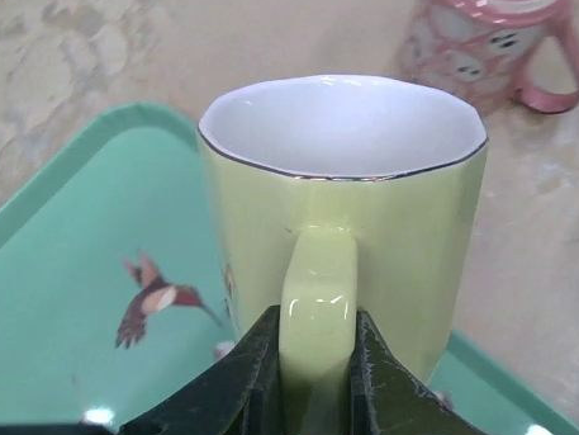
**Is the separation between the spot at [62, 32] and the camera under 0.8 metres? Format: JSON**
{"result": true}

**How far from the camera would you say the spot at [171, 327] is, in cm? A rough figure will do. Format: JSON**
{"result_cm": 36}

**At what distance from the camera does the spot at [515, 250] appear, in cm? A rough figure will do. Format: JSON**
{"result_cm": 36}

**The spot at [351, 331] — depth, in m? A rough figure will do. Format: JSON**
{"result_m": 0.11}

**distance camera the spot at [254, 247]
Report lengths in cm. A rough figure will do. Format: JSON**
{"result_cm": 15}

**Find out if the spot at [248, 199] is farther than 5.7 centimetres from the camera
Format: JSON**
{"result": true}

